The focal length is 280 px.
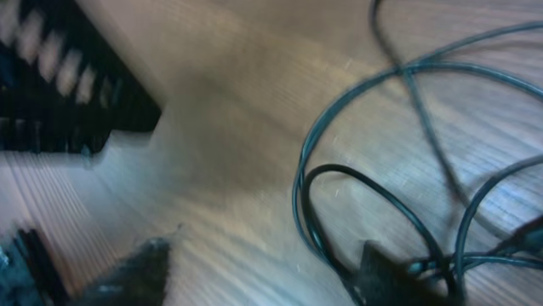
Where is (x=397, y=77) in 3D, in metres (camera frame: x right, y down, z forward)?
(0.096, -0.057, 0.209)

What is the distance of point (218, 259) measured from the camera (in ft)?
0.79

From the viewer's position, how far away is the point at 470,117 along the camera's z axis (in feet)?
0.60

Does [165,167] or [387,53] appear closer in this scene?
[387,53]

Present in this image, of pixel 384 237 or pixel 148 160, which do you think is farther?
pixel 148 160

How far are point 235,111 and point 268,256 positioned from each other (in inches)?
5.33

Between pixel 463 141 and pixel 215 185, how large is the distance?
0.20m

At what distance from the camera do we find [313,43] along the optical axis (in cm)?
24.6

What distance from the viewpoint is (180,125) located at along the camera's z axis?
29.4 cm

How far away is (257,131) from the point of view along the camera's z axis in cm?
25.2

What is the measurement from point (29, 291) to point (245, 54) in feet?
1.16

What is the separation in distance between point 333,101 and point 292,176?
70mm

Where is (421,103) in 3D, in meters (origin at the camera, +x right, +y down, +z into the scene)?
(0.108, -0.035, 0.198)

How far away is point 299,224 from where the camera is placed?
0.22 meters

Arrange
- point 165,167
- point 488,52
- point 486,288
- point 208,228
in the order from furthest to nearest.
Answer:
point 165,167
point 208,228
point 488,52
point 486,288

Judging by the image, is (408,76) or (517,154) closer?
(517,154)

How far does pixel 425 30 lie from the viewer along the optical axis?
20.7 cm

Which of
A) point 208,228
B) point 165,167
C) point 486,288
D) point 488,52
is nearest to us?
point 486,288

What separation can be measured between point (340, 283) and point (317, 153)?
9.7 centimetres

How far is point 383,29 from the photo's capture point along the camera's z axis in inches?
8.71

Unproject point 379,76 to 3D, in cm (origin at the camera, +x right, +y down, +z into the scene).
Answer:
(8.4, -6.0, 21.5)

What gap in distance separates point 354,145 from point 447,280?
0.342 feet

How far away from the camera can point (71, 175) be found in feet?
1.18
